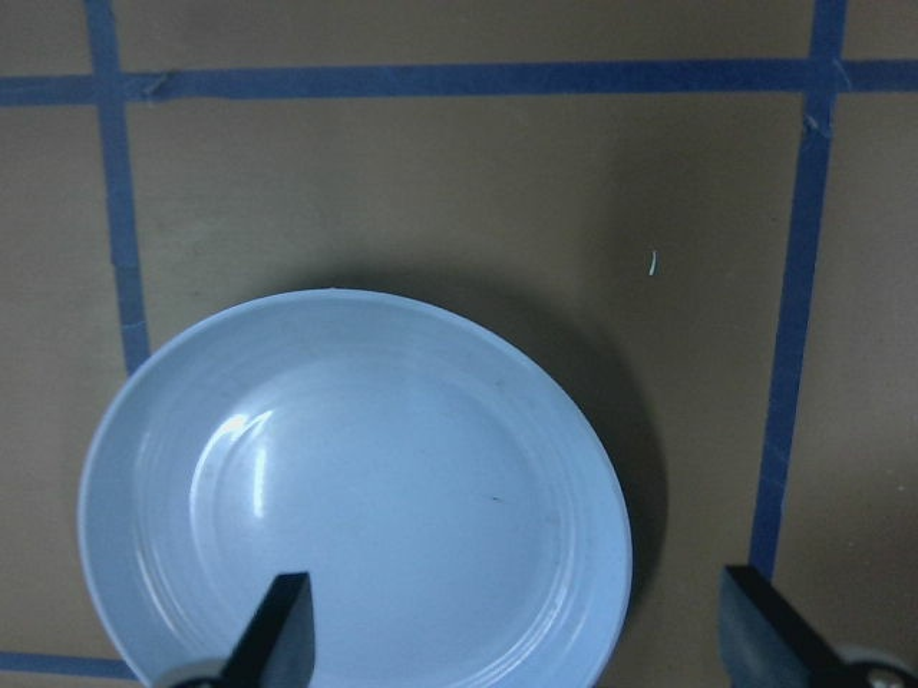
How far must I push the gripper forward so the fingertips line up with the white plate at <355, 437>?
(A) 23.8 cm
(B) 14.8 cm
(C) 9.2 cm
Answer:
C
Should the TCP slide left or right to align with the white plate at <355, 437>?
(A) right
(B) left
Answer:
B
